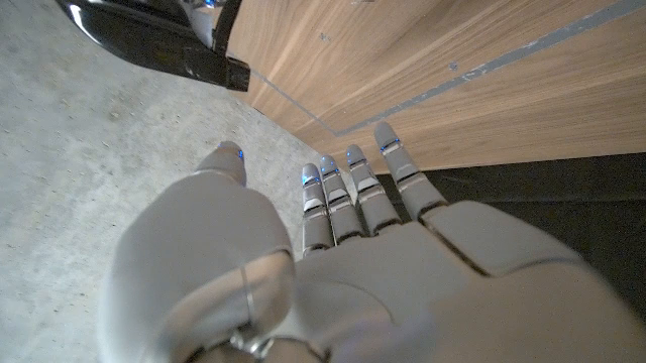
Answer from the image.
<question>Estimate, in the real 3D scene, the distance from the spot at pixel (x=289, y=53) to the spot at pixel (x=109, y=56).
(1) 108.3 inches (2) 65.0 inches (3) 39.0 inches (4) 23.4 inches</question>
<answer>4</answer>
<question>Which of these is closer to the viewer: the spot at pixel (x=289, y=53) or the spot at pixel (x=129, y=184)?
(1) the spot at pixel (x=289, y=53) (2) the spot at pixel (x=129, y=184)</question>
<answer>1</answer>
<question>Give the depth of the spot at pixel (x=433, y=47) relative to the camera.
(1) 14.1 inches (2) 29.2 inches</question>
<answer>1</answer>
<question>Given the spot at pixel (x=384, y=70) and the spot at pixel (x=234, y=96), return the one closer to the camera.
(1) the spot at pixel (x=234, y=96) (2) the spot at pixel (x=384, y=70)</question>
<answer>2</answer>
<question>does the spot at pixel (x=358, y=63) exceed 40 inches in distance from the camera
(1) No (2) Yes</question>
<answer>1</answer>
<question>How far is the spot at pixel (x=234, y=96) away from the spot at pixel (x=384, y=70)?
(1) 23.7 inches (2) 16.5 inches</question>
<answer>1</answer>
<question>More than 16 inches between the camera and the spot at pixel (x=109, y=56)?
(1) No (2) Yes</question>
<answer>2</answer>
